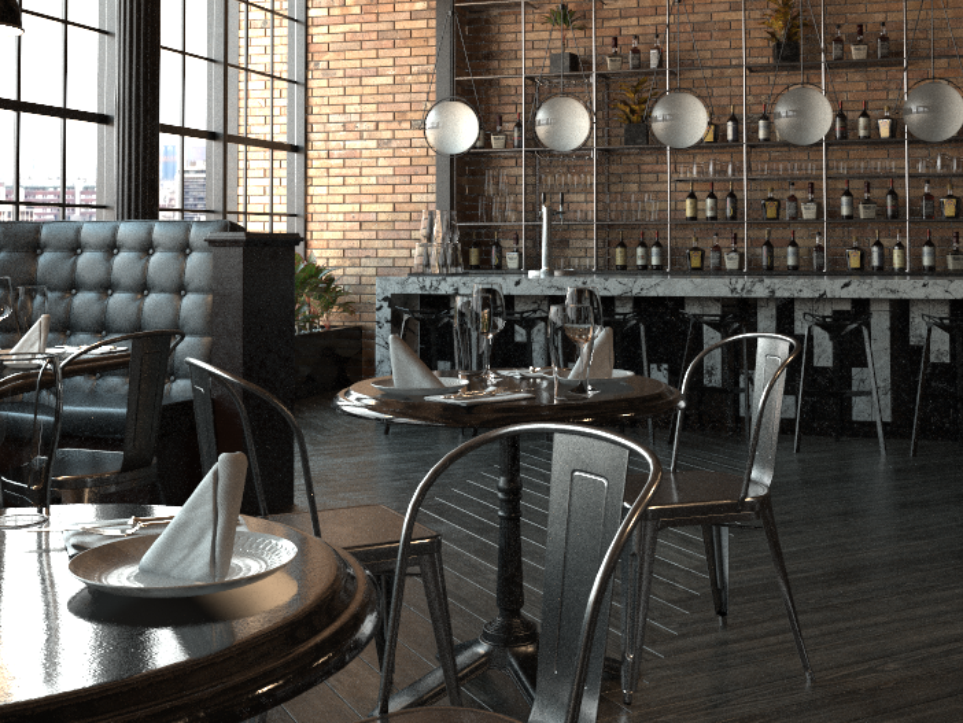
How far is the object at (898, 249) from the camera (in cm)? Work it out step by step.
Edge pixels: (897, 231), (898, 272)
Actual span ≈ 29.8 cm
Span in pixels = √((898 − 897)² + (272 − 231)²) = 41 px
Focal length ≈ 1220 px
Depth = focal length × actual span ÷ span in pixels = 1220 × 29.8 ÷ 41 = 886.7 cm
